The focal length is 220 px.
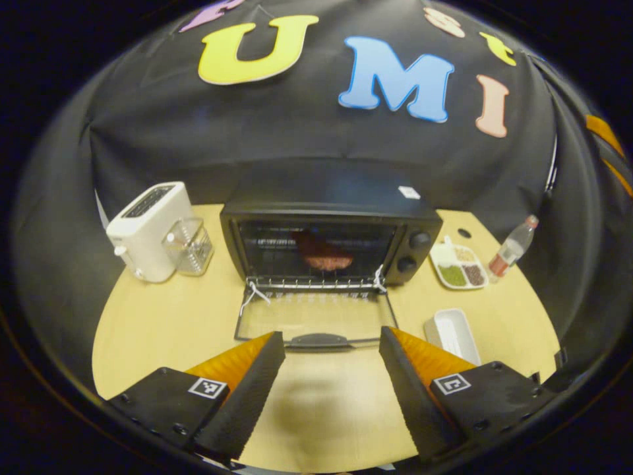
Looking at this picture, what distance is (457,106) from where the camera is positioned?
41.1cm

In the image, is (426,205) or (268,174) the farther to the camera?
(268,174)

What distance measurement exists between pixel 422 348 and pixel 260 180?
376 millimetres

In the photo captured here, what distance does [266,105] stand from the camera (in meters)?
0.448

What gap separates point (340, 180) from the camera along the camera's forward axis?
37.9 centimetres

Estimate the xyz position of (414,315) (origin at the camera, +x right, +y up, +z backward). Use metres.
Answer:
(0.192, -0.175, -0.357)

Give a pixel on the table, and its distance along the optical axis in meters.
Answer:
(167, 323), 0.318 meters

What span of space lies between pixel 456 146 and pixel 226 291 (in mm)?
798

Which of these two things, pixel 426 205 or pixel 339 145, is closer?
pixel 426 205

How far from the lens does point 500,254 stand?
36.2 cm

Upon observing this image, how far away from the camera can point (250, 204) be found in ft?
0.977

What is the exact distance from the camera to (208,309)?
1.182ft

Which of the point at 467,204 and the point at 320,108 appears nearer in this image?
the point at 320,108

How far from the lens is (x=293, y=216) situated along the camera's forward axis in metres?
0.285

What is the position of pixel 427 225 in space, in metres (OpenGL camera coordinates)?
(0.172, 0.022, -0.294)

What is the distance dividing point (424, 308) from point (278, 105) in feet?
2.142

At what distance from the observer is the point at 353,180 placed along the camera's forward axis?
0.382 metres

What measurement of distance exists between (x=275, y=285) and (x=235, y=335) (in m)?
0.133
